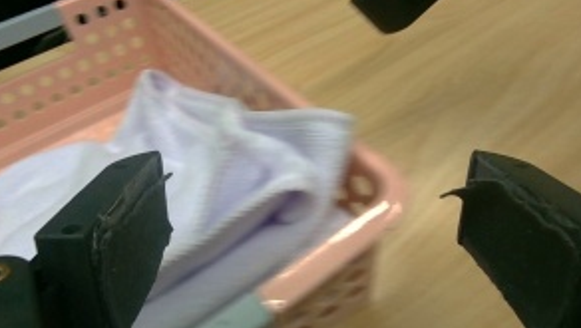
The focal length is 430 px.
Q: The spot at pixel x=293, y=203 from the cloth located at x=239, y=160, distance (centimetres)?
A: Around 3.9 centimetres.
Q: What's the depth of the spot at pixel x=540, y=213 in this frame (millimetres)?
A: 78 millimetres or so.
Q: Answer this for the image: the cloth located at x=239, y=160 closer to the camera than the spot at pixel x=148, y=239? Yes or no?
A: no
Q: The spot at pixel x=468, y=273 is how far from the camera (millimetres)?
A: Depth: 215 millimetres.
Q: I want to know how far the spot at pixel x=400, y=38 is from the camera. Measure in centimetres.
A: 37.7 centimetres from the camera.
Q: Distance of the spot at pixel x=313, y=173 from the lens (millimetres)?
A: About 172 millimetres from the camera.
